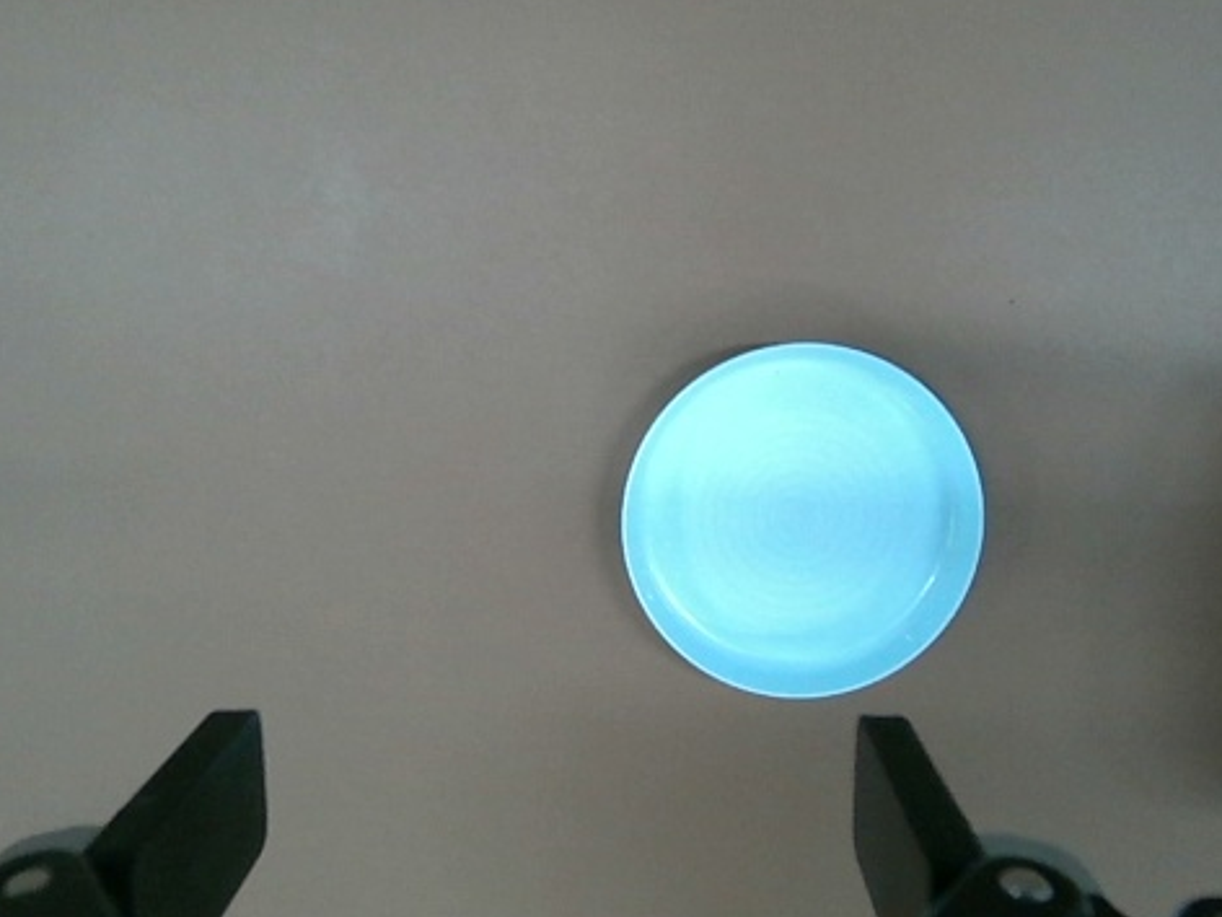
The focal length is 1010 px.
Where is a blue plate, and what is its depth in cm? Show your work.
Pixel: (801, 524)
Edge pixels: (622, 520), (982, 520)
Span in the image = 982 - 622 = 360 px
Physical span ≈ 18.5 cm
Distance from the camera = focal length * physical span / span in the image = 1010 * 18.5 / 360 = 51.9 cm
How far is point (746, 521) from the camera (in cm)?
52.9
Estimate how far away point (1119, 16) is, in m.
0.504
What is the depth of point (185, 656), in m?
0.542
